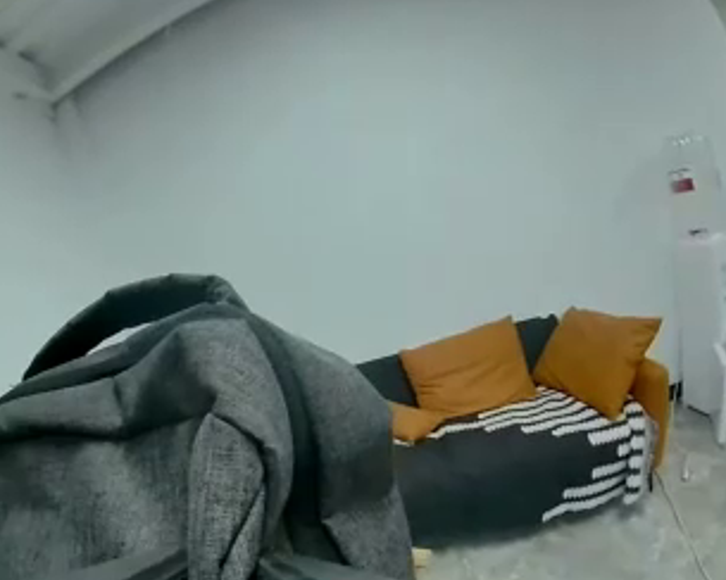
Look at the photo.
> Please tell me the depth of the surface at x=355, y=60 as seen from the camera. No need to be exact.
The camera is 207cm from the surface at x=355, y=60.
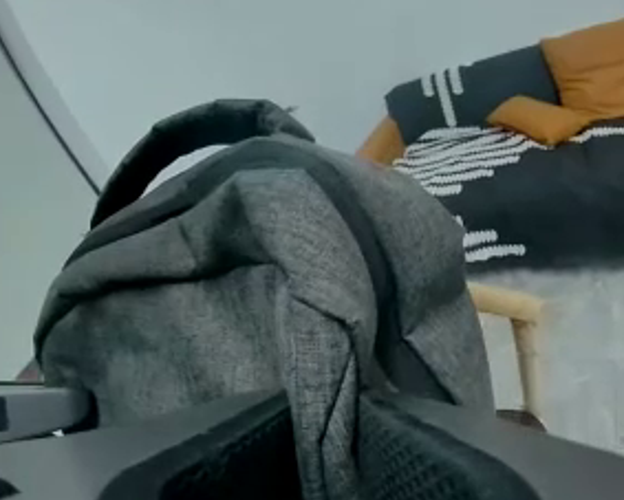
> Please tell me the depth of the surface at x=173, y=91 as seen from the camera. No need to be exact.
The camera is 154cm from the surface at x=173, y=91.
